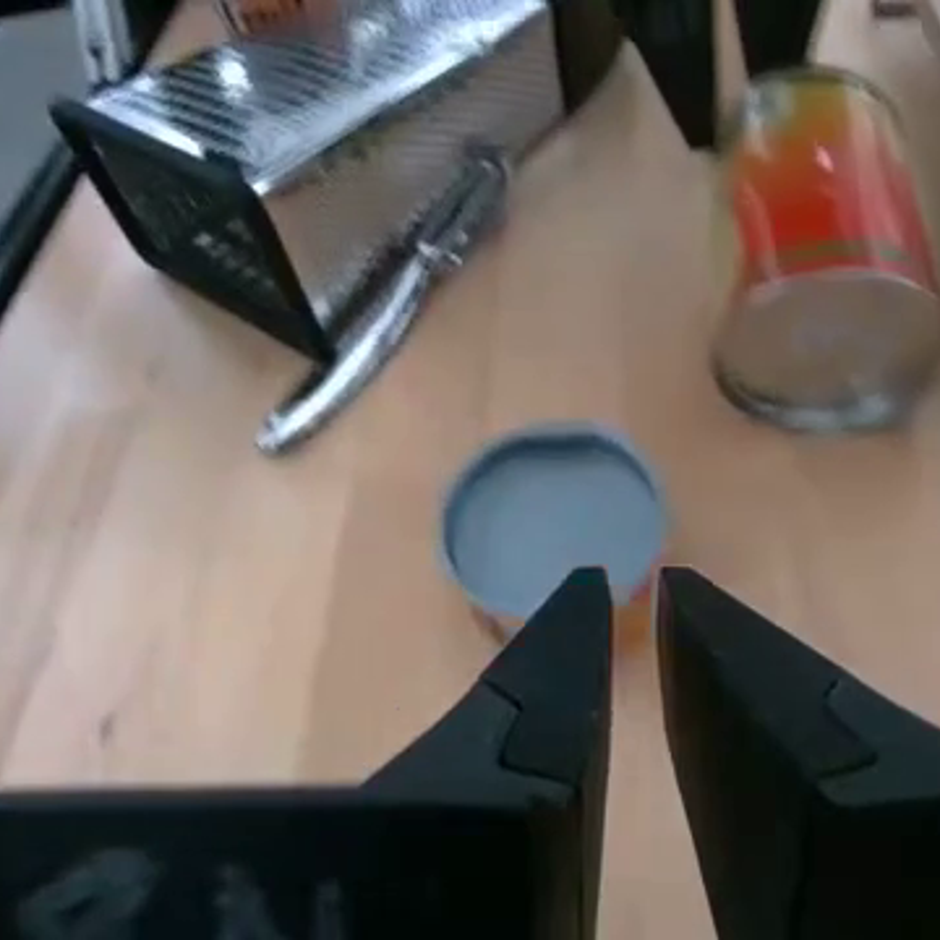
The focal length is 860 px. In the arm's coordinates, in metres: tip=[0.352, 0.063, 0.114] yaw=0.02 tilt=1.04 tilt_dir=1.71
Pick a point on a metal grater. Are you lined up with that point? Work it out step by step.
Metal grater: at (272, 152)
Spot straight below the gripper: (702, 865)
Gap right in the image: about -0.120 m
Gap up in the image: about 0.210 m
Image right, in the arm's axes = (cos(yaw), sin(yaw)) = (cos(0.02), sin(0.02)) = (1.000, 0.020)
Image up, in the arm's axes = (-sin(yaw), cos(yaw)) = (-0.020, 1.000)
Move = gap right * image right + gap up * image up = -0.120 * (1.000, 0.020) + 0.210 * (-0.020, 1.000) = (-0.124, 0.208) m
New position = tip + move = (0.352, 0.063) + (-0.124, 0.208) = (0.228, 0.271) m
Distance to move = sqrt((-0.124)^2 + 0.208^2) = 0.242 m
Lined up (within 0.02 m)? 0.242 >= 0.02, so no
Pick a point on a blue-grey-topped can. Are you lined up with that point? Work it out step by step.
Blue-grey-topped can: at (552, 497)
Spot straight below the gripper: (702, 865)
Gap right in the image: about -0.032 m
Gap up in the image: about 0.093 m
Image right, in the arm's axes = (cos(yaw), sin(yaw)) = (cos(0.02), sin(0.02)) = (1.000, 0.020)
Image up, in the arm's axes = (-sin(yaw), cos(yaw)) = (-0.020, 1.000)
Move = gap right * image right + gap up * image up = -0.032 * (1.000, 0.020) + 0.093 * (-0.020, 1.000) = (-0.034, 0.092) m
New position = tip + move = (0.352, 0.063) + (-0.034, 0.092) = (0.318, 0.155) m
Distance to move = sqrt((-0.034)^2 + 0.092^2) = 0.098 m
Lined up (within 0.02 m)? 0.098 >= 0.02, so no
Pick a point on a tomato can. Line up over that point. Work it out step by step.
Tomato can: at (831, 338)
Spot straight below the gripper: (702, 865)
Gap right in the image: about 0.052 m
Gap up in the image: about 0.129 m
Image right, in the arm's axes = (cos(yaw), sin(yaw)) = (cos(0.02), sin(0.02)) = (1.000, 0.020)
Image up, in the arm's axes = (-sin(yaw), cos(yaw)) = (-0.020, 1.000)
Move = gap right * image right + gap up * image up = 0.052 * (1.000, 0.020) + 0.129 * (-0.020, 1.000) = (0.049, 0.130) m
New position = tip + move = (0.352, 0.063) + (0.049, 0.130) = (0.401, 0.193) m
Distance to move = sqrt(0.049^2 + 0.130^2) = 0.139 m
Lined up to begin with (within 0.02 m)? 0.139 >= 0.02, so no
